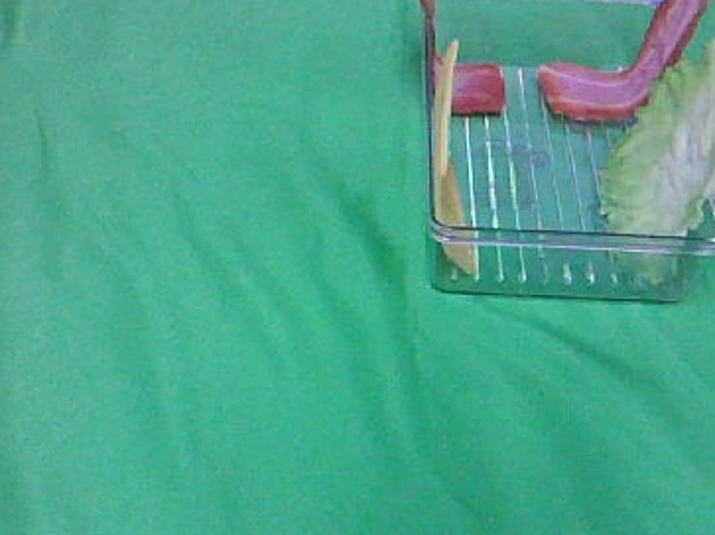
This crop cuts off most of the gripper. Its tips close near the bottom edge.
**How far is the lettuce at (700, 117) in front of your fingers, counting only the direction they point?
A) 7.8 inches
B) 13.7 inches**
B

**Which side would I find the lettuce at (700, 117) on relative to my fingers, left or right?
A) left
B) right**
B

